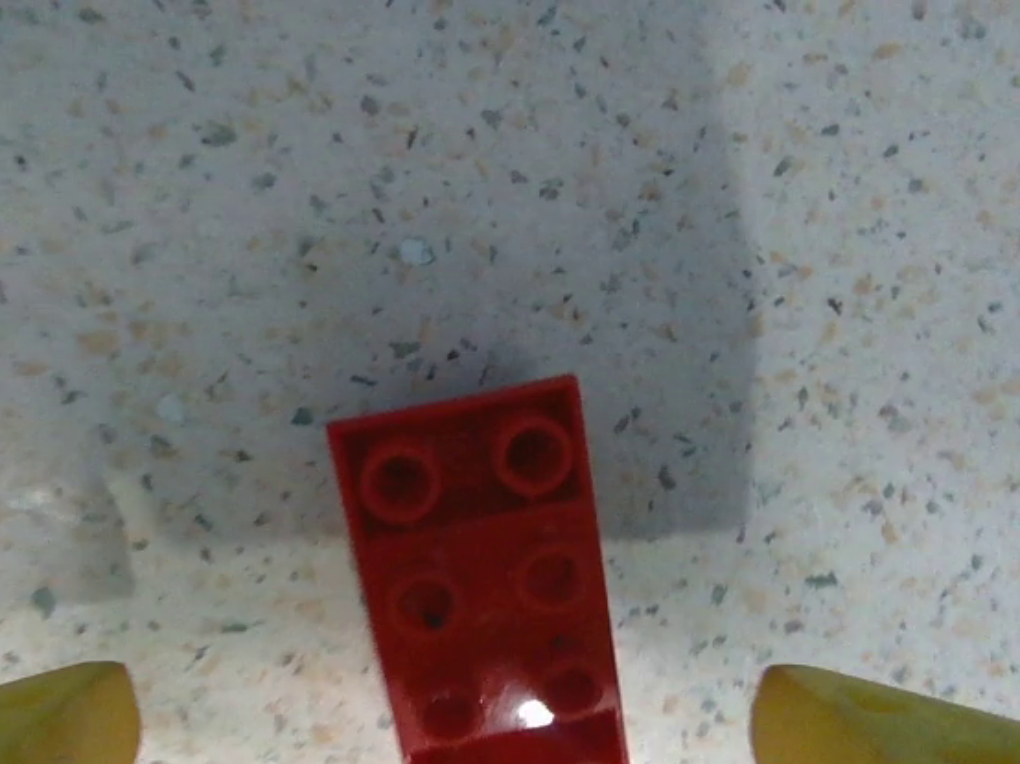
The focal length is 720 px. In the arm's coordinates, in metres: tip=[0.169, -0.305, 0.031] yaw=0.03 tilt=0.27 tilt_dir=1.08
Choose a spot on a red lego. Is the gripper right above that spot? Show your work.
Red lego: at (486, 628)
Where the gripper would land: (440, 703)
Error right in the picture ≈ 0.006 m
Error up in the picture ≈ 0.010 m
Picture right, in the arm's axes = (cos(yaw), sin(yaw)) = (cos(0.03), sin(0.03)) = (1.000, 0.030)
Picture up, in the arm's axes = (-sin(yaw), cos(yaw)) = (-0.030, 1.000)
Move = error right × picture right + error up × picture up = 0.006 × (1.000, 0.030) + 0.010 × (-0.030, 1.000) = (0.006, 0.010) m
Goal = tip + move = (0.169, -0.305) + (0.006, 0.010) = (0.175, -0.295) m
Distance to move = √(0.006² + 0.010²) = 0.012 m
Lined up (within 0.02 m)? 0.012 < 0.02, so yes
